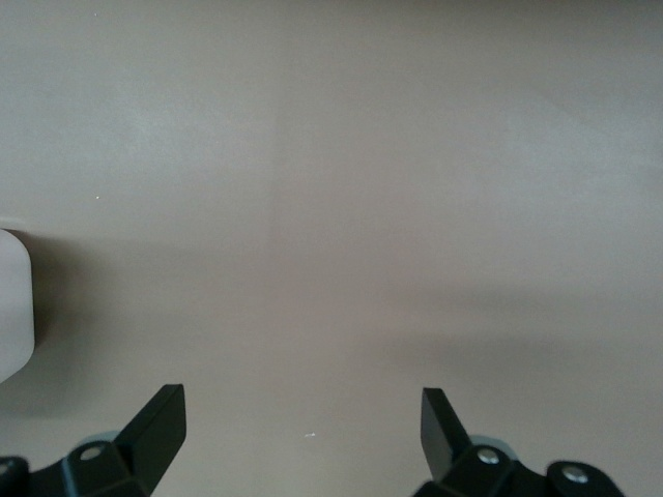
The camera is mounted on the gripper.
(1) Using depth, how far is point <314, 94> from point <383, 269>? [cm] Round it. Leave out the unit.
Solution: 24
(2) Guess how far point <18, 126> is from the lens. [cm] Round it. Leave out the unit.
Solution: 50
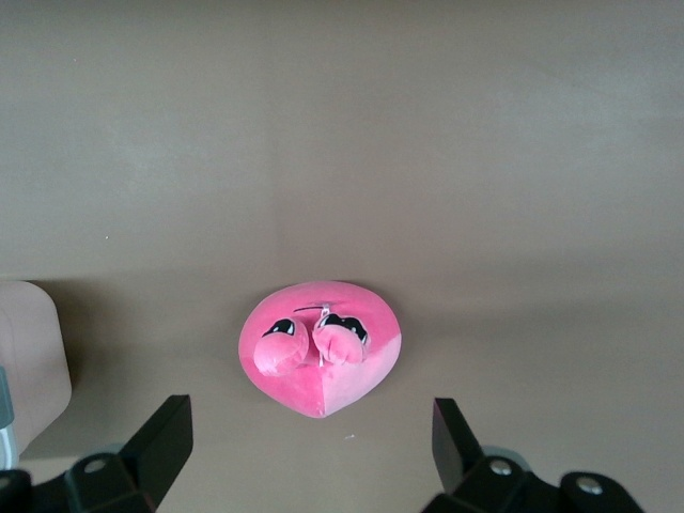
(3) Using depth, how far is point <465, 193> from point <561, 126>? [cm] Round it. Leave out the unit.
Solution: 14
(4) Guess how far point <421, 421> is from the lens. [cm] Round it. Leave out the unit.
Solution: 58
